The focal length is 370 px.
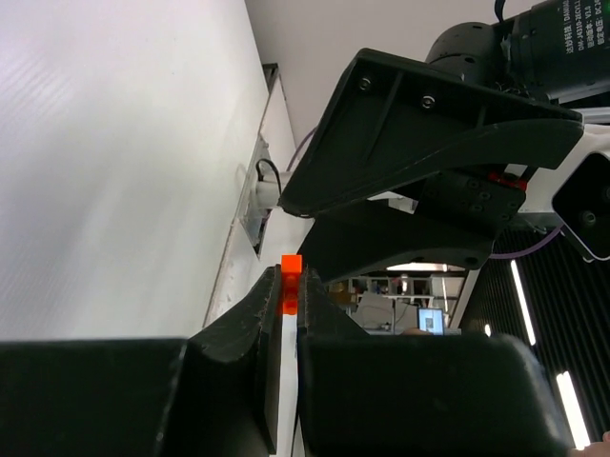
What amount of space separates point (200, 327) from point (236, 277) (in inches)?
4.84

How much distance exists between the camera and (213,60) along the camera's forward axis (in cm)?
51.4

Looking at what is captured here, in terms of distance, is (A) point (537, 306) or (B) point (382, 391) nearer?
(B) point (382, 391)

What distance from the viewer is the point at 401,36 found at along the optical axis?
73.4 cm

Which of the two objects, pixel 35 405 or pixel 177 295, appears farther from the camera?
pixel 177 295

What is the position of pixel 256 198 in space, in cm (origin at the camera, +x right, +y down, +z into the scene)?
(-9.2, -5.4, 66.6)

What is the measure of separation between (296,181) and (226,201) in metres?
0.427

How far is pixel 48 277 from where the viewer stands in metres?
0.253

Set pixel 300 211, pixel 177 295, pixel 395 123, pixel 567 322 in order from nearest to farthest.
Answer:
pixel 300 211 → pixel 395 123 → pixel 177 295 → pixel 567 322

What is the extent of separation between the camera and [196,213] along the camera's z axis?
465mm

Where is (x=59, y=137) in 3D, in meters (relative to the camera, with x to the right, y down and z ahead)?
(-0.177, -0.065, 0.263)

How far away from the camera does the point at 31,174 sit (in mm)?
242

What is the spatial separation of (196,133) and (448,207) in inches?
13.83

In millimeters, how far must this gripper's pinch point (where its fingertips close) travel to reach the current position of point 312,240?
67

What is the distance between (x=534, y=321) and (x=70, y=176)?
3841 mm

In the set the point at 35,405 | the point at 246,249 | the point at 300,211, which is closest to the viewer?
the point at 35,405

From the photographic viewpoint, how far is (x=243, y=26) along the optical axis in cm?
63.2

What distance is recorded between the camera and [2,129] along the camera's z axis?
223 mm

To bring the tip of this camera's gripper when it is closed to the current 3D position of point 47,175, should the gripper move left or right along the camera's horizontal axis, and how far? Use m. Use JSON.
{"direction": "left", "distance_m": 0.172}

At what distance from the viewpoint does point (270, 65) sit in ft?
2.644

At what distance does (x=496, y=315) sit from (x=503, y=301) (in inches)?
7.01

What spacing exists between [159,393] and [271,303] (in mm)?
72

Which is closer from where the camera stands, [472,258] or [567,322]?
[472,258]

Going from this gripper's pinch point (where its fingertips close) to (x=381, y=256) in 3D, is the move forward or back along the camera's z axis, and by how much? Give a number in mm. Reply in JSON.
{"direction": "forward", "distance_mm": 61}

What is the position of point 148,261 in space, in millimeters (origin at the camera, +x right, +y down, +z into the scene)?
(-158, 32, 366)

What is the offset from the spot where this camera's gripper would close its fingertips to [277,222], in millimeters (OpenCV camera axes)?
(-61, -33, 676)

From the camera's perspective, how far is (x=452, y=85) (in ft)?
0.514
